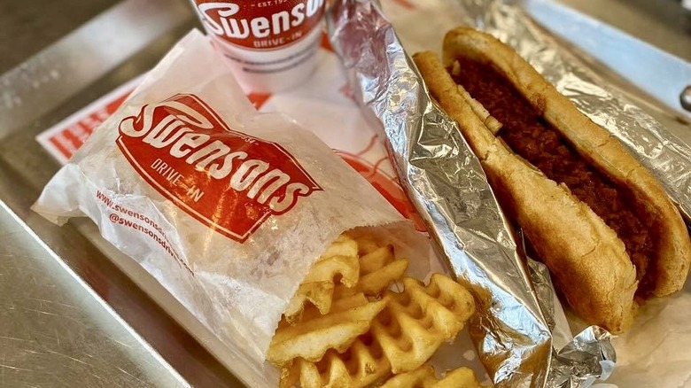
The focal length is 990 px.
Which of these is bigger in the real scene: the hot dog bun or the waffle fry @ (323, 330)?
hot dog bun
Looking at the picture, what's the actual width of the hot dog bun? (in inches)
2
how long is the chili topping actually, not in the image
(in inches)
5
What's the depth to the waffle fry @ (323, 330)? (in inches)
14
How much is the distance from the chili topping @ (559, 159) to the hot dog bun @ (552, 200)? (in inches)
1
